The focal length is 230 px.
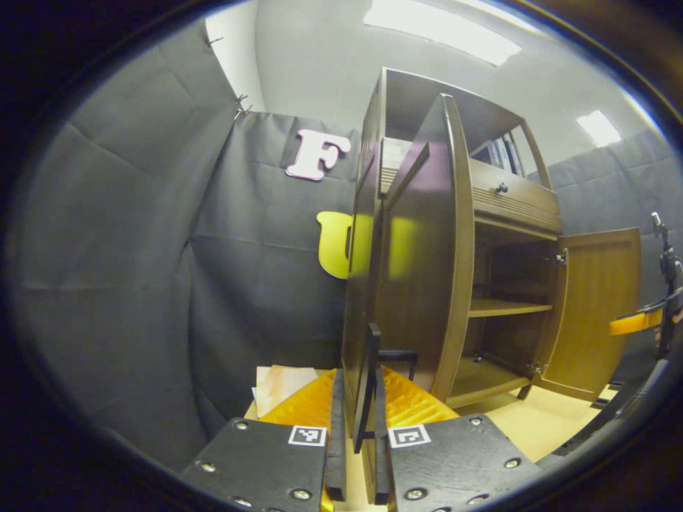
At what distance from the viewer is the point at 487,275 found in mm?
292

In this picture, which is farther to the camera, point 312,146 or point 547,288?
point 312,146

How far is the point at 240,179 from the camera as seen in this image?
0.34 m

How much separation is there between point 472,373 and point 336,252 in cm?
28.1

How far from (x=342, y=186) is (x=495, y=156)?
0.25m

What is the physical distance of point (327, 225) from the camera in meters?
0.36

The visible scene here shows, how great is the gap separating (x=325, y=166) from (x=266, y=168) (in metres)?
0.10

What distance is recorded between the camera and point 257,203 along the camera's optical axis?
0.34 metres

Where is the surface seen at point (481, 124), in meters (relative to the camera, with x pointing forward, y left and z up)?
(0.244, -0.211, 0.233)

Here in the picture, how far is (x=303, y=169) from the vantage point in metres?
0.36

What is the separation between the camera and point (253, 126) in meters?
0.34

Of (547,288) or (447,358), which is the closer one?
(447,358)

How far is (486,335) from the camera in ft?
0.91

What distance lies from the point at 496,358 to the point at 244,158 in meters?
0.54

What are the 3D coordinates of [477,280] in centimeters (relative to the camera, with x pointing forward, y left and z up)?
(29.1, -20.0, -4.1)

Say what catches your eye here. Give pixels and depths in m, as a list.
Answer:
- shoe cabinet (512,212): 0.157 m

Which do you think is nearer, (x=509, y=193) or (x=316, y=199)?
(x=509, y=193)

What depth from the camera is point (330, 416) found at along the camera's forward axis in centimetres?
7.2
